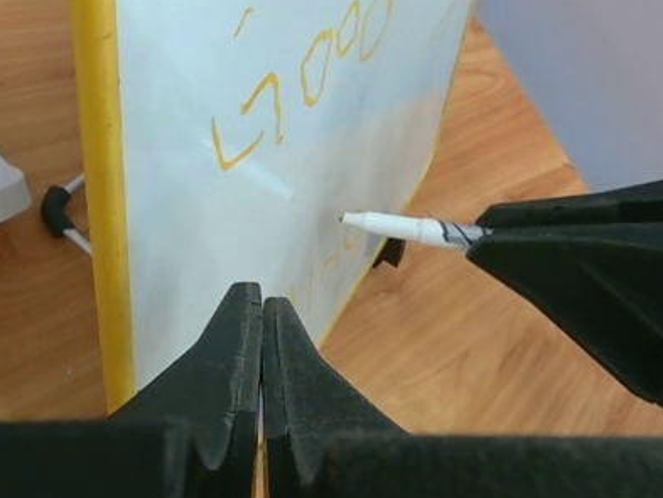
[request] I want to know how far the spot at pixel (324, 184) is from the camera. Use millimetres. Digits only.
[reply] 269
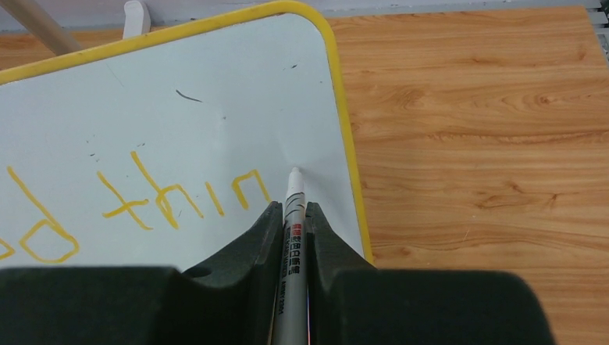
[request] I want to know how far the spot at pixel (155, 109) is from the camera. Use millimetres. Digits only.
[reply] 177
